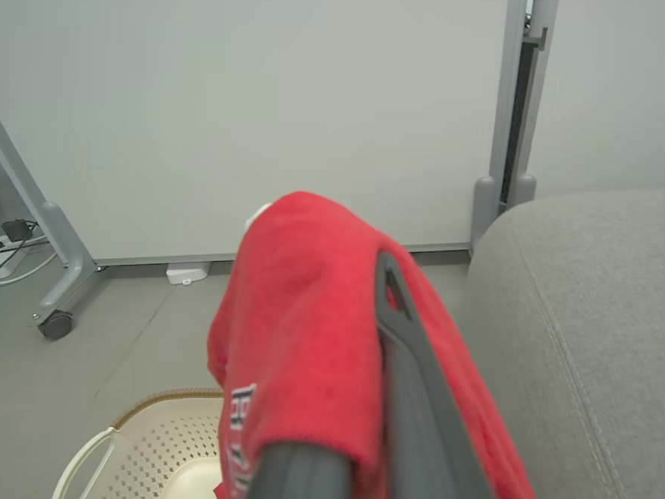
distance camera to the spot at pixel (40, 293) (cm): 101
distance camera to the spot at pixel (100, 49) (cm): 65
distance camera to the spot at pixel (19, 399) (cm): 73
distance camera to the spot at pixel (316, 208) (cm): 10
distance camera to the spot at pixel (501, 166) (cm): 68
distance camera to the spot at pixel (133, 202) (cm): 84
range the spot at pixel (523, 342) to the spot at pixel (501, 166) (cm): 48
